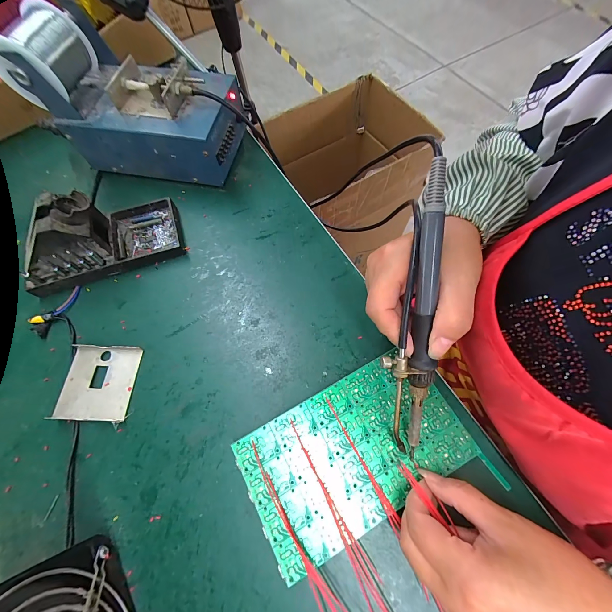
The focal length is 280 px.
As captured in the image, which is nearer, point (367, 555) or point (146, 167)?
point (367, 555)

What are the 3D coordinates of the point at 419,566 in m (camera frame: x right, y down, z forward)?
(0.071, 0.162, 0.175)

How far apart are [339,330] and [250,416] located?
11.7 cm

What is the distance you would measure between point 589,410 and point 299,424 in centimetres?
19.5

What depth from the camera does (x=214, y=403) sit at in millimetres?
261

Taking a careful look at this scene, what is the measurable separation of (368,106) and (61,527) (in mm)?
1027

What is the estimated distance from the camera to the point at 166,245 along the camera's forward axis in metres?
0.322

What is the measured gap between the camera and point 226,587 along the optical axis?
0.694 ft

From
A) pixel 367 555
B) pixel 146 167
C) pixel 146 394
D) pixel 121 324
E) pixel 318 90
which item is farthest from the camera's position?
pixel 318 90

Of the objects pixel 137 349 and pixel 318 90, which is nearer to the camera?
pixel 137 349

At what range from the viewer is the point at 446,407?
0.790 feet

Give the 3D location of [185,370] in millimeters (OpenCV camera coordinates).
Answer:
(-117, 63, 274)

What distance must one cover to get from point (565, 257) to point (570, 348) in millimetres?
58

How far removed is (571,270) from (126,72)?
471 mm

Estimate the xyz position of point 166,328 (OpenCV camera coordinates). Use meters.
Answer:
(-0.145, 0.023, 0.292)

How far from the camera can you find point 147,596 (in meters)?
0.210

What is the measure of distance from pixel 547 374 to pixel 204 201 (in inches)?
15.22

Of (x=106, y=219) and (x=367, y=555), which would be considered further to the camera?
(x=106, y=219)

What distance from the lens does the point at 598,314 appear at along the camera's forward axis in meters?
0.165

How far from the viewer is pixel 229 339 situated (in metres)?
0.285

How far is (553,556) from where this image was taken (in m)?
0.152

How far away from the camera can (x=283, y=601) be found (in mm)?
206

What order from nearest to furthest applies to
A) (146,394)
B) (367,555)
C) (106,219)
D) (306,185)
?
(367,555)
(146,394)
(106,219)
(306,185)
